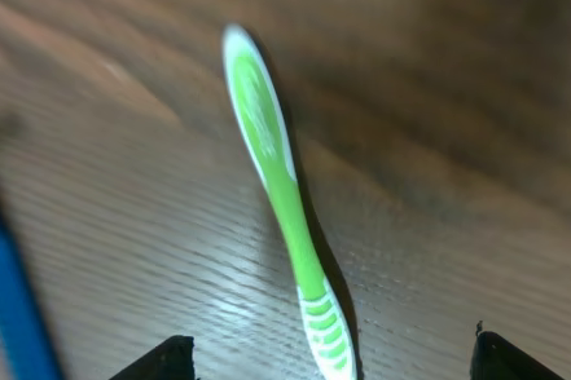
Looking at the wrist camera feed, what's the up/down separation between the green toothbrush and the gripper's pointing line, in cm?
up 3.9
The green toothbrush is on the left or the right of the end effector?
left
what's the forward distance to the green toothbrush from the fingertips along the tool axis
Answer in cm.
6.5
